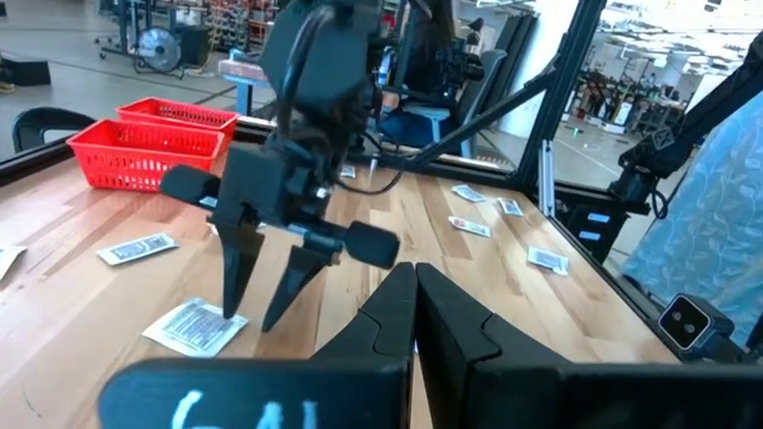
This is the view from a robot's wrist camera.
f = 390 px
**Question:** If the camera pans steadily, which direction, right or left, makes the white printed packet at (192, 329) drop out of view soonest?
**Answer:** Right.

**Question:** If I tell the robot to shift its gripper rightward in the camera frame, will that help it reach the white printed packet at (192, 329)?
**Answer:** No.

